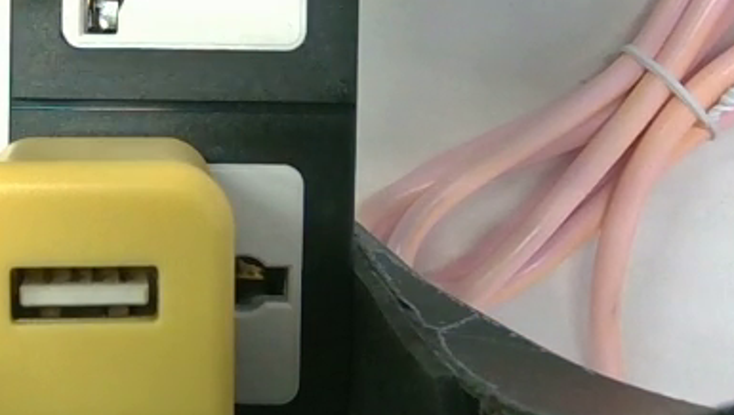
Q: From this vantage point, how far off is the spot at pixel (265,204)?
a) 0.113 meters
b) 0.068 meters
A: a)
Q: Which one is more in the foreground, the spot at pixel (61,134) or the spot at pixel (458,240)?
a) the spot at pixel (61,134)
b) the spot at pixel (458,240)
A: a)
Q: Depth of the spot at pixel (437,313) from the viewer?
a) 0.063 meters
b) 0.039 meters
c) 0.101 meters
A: c)
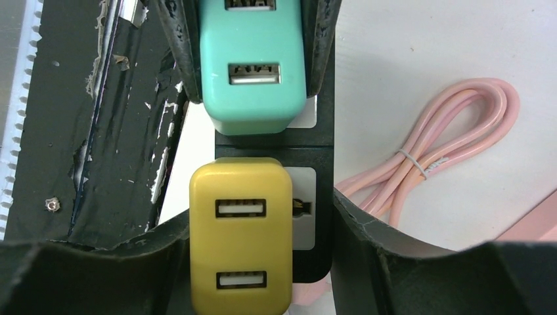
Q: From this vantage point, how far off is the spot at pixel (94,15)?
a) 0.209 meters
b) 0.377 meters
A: a)
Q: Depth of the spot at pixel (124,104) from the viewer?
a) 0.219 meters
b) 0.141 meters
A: a)
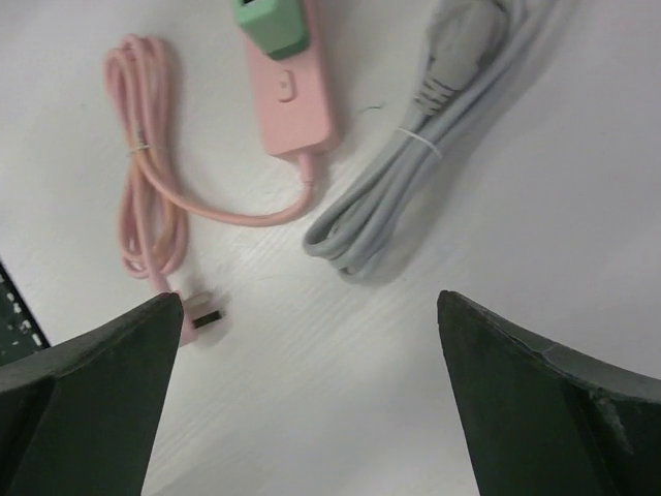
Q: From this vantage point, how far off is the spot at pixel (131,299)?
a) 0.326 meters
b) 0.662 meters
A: a)
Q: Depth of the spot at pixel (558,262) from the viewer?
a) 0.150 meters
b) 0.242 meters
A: b)
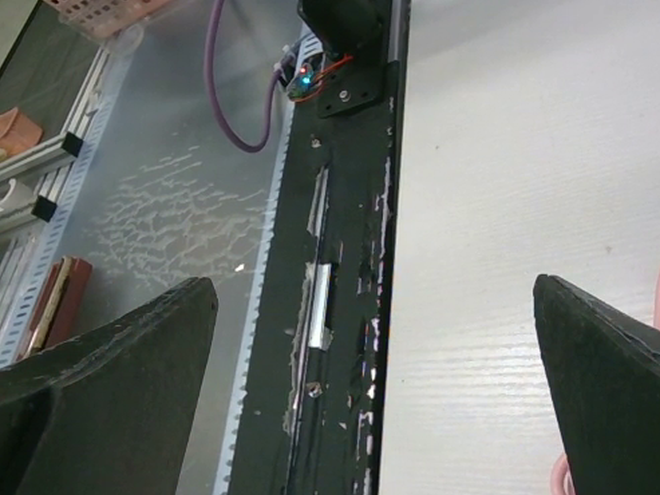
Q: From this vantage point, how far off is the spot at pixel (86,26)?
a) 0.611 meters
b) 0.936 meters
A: b)
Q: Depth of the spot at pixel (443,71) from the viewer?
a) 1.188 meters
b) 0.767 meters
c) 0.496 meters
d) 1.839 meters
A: c)
